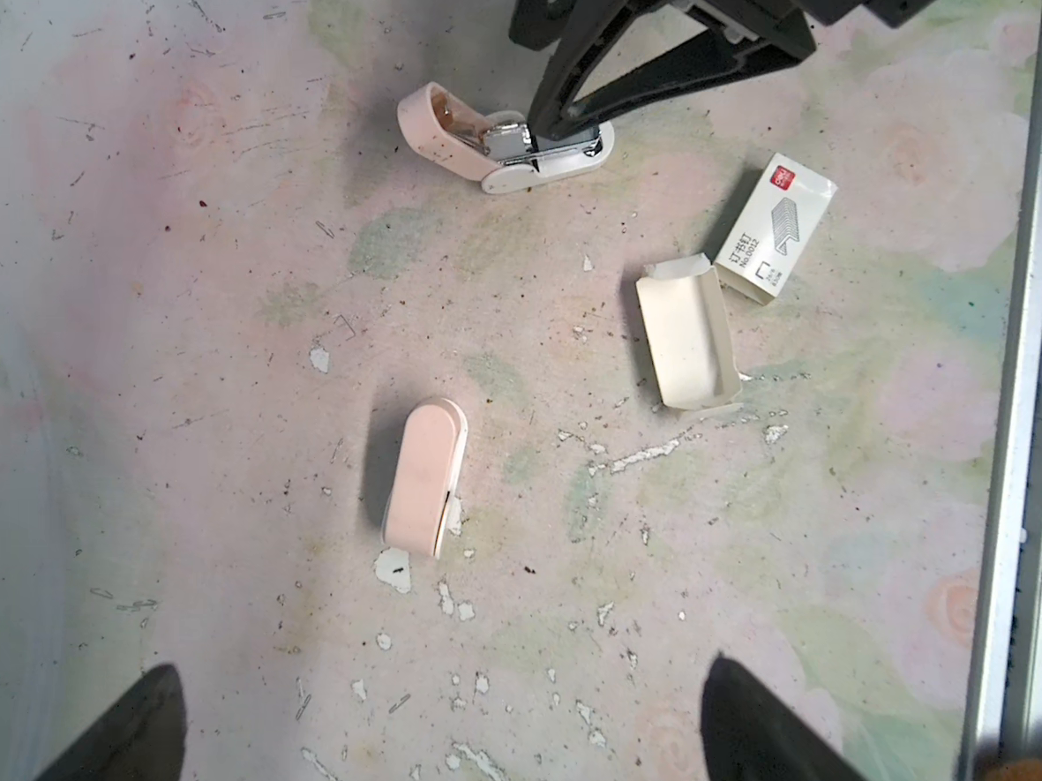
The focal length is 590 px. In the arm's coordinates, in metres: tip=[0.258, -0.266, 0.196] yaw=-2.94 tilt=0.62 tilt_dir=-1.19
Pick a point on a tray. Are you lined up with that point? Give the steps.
Tray: pixel (684, 336)
Where the gripper would land if lowered straight down: (480, 523)
Offset right in the image ≈ 0.096 m
Offset up in the image ≈ 0.079 m
Image right, in the arm's axes = (cos(yaw), sin(yaw)) = (cos(-2.94), sin(-2.94)) = (-0.980, -0.200)
Image up, in the arm's axes = (-sin(yaw), cos(yaw)) = (0.200, -0.980)
Move = offset right × image right + offset up × image up = 0.096 × (-0.980, -0.200) + 0.079 × (0.200, -0.980) = (-0.078, -0.097) m
New position = tip + move = (0.258, -0.266) + (-0.078, -0.097) = (0.180, -0.363) m
Distance to move = √((-0.078)² + (-0.097)²) = 0.124 m
Lined up (within 0.02 m)? 0.124 ≥ 0.02, so no
